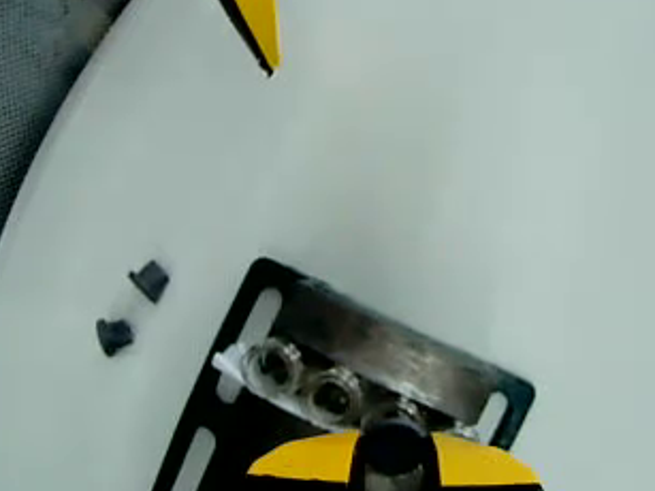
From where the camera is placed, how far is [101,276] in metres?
0.22

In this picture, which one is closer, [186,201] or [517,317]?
[517,317]

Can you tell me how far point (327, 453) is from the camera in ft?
0.31

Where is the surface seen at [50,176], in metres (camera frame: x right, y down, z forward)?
(-0.166, -0.038, 0.231)

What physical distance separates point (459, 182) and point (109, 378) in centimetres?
19.9

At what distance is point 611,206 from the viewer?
191 millimetres

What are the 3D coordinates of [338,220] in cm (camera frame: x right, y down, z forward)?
(0.5, -1.1, 20.5)

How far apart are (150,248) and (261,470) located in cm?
15.7

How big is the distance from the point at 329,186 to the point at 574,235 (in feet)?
0.39

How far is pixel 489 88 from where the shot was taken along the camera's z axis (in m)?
0.21

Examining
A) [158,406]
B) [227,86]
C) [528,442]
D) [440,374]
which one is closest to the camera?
[440,374]

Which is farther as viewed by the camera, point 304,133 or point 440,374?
point 304,133

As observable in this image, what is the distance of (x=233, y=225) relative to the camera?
0.21 m

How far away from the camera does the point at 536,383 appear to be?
0.18m

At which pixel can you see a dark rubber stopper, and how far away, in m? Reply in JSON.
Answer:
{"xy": [391, 440], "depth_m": 0.115}

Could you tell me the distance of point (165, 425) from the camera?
199 mm

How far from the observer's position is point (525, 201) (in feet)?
0.65

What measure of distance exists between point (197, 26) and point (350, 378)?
8.22 inches
